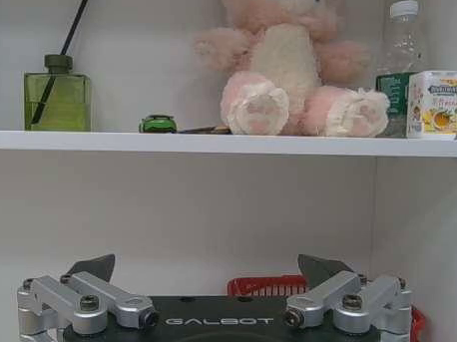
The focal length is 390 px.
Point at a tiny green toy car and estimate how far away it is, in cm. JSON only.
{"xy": [156, 122], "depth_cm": 36.1}
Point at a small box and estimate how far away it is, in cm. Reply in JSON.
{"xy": [435, 89], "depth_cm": 44.1}
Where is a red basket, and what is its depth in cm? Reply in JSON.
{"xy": [288, 285], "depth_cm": 64.4}
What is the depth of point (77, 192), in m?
0.628
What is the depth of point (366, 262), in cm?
66.0
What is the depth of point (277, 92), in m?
0.401
